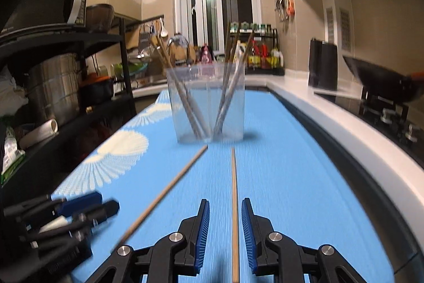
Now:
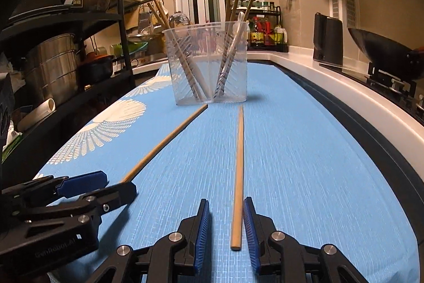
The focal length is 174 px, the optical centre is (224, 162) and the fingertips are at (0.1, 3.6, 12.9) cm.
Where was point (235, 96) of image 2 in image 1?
[232, 133]
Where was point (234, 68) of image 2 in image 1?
[232, 104]
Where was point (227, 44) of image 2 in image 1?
[225, 86]
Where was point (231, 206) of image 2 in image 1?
[229, 250]
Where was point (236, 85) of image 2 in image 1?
[233, 122]
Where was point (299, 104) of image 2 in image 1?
[292, 143]
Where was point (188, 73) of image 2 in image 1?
[189, 113]
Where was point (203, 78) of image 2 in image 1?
[203, 116]
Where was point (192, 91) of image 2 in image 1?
[193, 129]
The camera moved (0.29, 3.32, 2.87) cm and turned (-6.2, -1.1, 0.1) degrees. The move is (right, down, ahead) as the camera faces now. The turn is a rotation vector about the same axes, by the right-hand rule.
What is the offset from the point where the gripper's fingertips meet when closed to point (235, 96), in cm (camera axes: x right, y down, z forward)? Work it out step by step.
Match in image 1: (232, 133)
Lens distortion: too large to triangulate
Estimated depth ≈ 30.9 cm
Right of the camera ≈ 2.0 cm
Down from the camera ≈ -12.4 cm
Offset = (right, down, depth) − fingertips = (2.0, -12.4, 30.9) − (0.1, 3.6, 12.9) = (1.9, -16.0, 18.0) cm
Between the fingers? no
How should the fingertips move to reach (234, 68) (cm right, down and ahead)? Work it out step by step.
Match in image 1: (232, 104)
Lens distortion: too large to triangulate
Estimated depth ≈ 28.0 cm
Right of the camera ≈ 1.8 cm
Down from the camera ≈ -16.8 cm
Offset = (right, down, depth) − fingertips = (1.8, -16.8, 28.0) − (0.1, 3.6, 12.9) = (1.7, -20.4, 15.1) cm
Between the fingers? no
